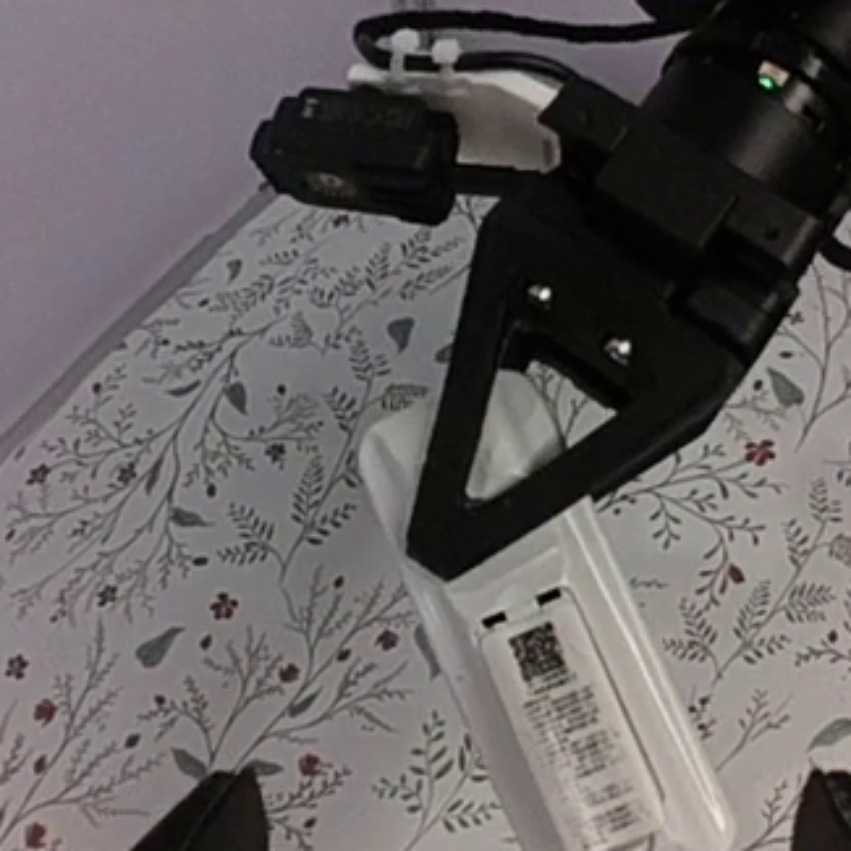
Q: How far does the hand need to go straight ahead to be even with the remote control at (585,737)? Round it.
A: 7 cm
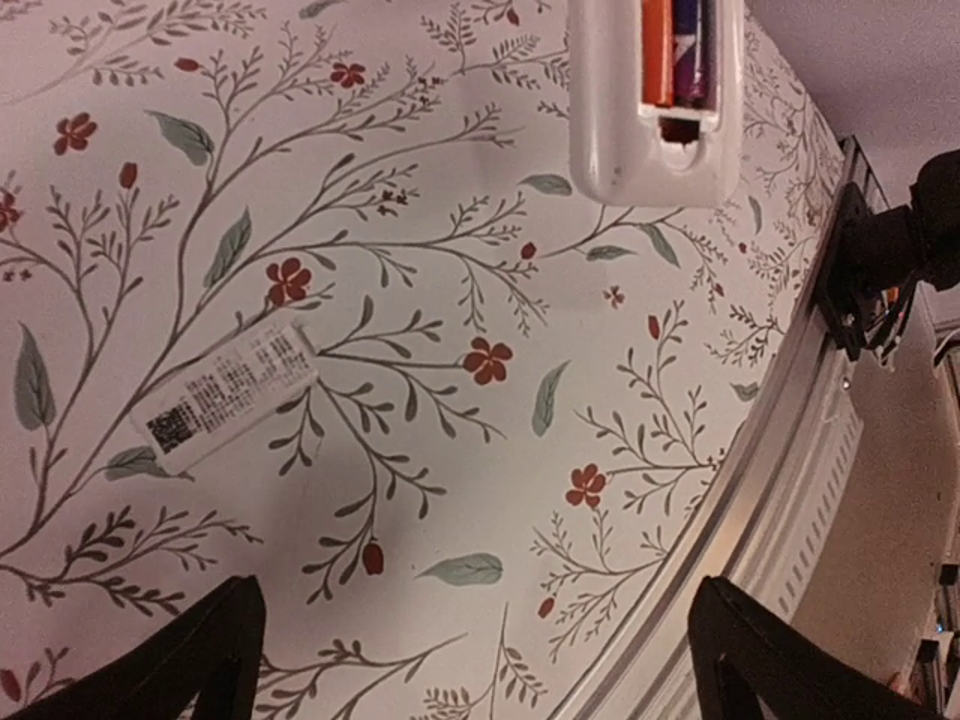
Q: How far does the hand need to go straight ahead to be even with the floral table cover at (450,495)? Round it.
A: 7 cm
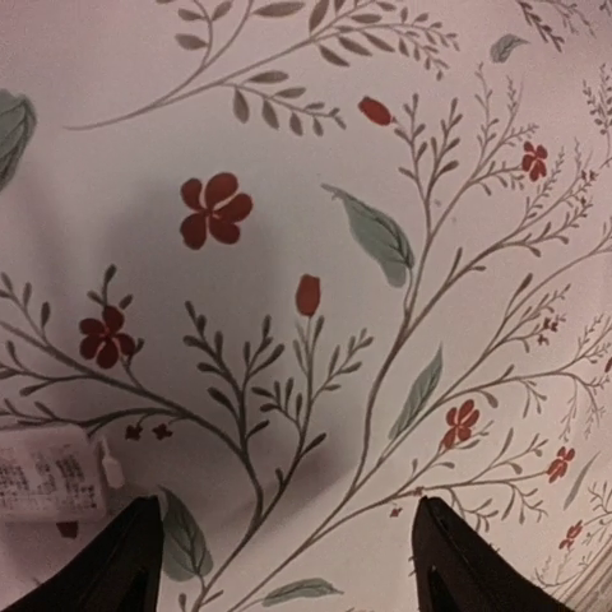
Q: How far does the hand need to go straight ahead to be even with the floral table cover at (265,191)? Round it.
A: 3 cm
